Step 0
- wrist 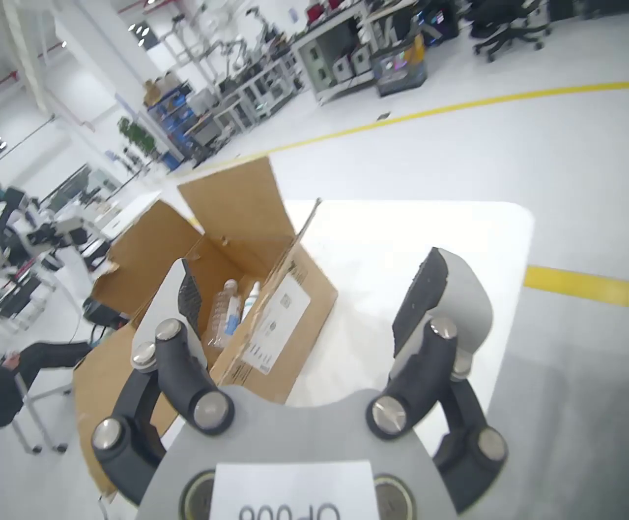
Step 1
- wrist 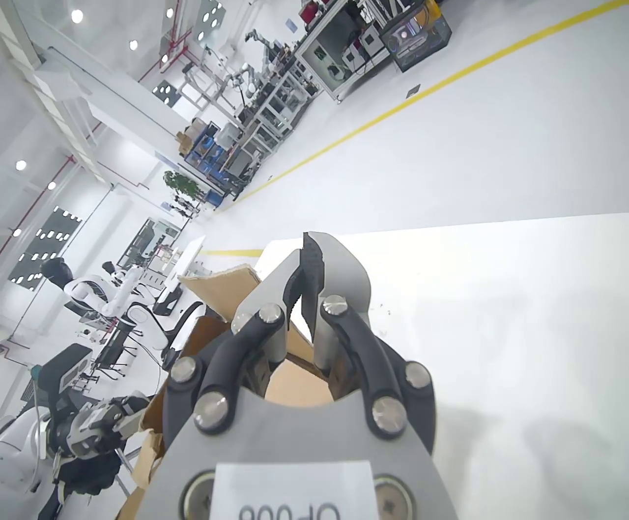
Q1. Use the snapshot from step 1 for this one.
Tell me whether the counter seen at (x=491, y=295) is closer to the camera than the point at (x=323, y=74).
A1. Yes

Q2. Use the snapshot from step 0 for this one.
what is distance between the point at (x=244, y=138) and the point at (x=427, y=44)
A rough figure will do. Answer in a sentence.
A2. The segment joining the point at (x=244, y=138) and the point at (x=427, y=44) has a length of 11 feet.

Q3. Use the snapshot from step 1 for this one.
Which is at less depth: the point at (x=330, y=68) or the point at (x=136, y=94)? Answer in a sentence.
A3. Comparing how far the point at (x=330, y=68) and the point at (x=136, y=94) are from the camera, the nearer is the point at (x=330, y=68).

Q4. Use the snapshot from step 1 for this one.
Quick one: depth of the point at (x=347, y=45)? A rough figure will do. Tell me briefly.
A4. The depth of the point at (x=347, y=45) is 9 feet.

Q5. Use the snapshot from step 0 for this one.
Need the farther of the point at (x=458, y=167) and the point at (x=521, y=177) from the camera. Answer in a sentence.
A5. Between the point at (x=458, y=167) and the point at (x=521, y=177), the object deeper in the scene is the point at (x=458, y=167).

